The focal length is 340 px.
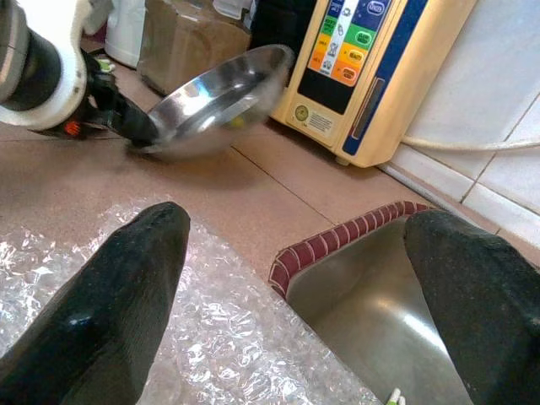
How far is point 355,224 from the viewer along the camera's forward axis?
325 mm

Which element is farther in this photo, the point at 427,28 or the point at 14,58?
the point at 427,28

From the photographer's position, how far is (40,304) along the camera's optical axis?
0.125m

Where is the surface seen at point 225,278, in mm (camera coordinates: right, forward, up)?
(-20, 155, -38)

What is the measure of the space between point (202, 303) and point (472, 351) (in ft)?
0.330

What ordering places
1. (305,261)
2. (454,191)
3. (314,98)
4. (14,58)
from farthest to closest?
1. (454,191)
2. (314,98)
3. (305,261)
4. (14,58)

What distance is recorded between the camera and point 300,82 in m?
0.415

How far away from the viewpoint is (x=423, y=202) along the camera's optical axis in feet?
1.412

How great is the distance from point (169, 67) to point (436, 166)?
0.393 meters

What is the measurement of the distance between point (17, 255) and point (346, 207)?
27.9 centimetres

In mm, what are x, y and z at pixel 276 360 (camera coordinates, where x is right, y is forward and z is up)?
(3, 129, -63)

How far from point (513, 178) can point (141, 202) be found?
45.0 cm

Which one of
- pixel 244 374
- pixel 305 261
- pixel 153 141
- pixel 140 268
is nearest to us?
pixel 140 268

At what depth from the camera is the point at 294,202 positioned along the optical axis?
1.056 ft

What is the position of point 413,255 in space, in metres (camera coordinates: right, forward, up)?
(0.042, 0.097, -0.017)

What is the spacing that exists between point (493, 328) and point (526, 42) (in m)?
0.483

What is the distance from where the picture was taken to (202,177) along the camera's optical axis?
307 millimetres

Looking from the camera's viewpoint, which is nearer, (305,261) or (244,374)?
(244,374)

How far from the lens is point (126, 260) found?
0.066 metres

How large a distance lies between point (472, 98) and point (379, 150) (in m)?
0.165

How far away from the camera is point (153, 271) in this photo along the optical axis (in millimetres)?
72

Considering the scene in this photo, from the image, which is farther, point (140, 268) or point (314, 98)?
point (314, 98)

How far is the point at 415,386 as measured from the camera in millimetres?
358
